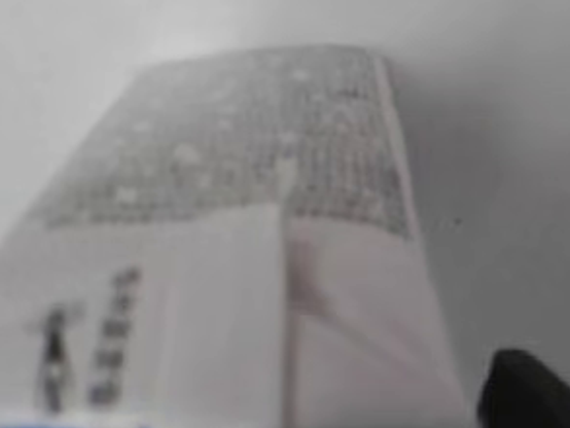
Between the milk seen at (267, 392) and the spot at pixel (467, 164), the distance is 105 millimeters.
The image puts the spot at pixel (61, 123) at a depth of 153 millimeters.
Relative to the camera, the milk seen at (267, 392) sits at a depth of 57 millimeters.
